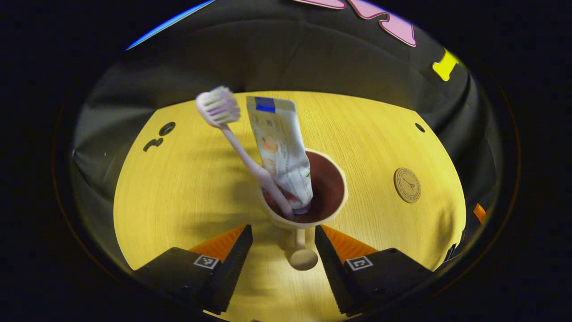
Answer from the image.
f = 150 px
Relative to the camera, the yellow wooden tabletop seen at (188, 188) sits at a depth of 19.5 cm.
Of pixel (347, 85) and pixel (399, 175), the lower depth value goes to pixel (399, 175).
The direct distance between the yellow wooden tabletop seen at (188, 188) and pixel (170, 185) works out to 4.6 cm.
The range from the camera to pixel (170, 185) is 19.2 cm.
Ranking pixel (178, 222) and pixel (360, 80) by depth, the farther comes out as pixel (360, 80).
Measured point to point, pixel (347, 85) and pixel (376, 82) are 9.8 cm apart.
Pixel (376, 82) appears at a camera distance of 29.3 cm.
